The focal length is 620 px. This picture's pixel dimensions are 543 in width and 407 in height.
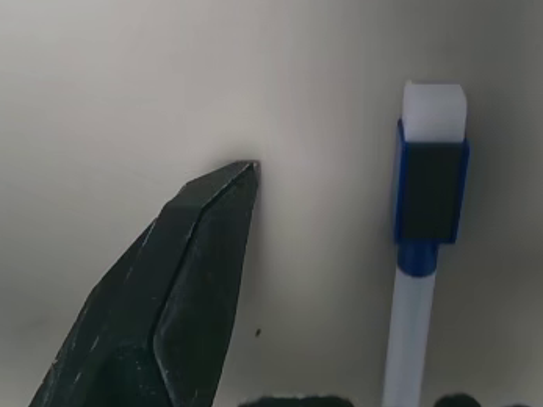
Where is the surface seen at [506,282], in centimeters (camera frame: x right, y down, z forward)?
(5.5, 1.9, 14.3)

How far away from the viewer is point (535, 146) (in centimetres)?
12.2

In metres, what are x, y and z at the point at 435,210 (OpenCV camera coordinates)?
(0.032, 0.002, 0.119)

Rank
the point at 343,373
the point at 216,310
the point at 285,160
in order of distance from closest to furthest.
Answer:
the point at 216,310 → the point at 285,160 → the point at 343,373

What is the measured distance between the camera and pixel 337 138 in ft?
0.41

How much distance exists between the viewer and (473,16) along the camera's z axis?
0.350 ft

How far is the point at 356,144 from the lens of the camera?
124 mm

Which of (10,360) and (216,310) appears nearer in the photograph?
(216,310)

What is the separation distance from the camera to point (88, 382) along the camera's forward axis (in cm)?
7.7

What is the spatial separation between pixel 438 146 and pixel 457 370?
7.5 centimetres

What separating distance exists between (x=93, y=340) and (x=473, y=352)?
10.7 cm

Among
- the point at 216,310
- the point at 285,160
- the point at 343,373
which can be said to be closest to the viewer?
the point at 216,310

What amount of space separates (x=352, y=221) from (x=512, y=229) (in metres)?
0.04

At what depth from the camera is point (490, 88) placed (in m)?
0.12

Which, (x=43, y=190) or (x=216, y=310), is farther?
(x=43, y=190)

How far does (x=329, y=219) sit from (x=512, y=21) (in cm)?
5.6

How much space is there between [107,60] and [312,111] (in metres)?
0.04

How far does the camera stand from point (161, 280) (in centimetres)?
9.1

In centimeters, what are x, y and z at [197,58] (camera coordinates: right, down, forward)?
(-1.4, -2.7, 11.6)

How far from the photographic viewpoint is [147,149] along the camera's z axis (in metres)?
0.13

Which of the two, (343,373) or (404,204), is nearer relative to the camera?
(404,204)

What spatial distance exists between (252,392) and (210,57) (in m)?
0.10

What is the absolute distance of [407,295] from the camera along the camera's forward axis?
0.14m
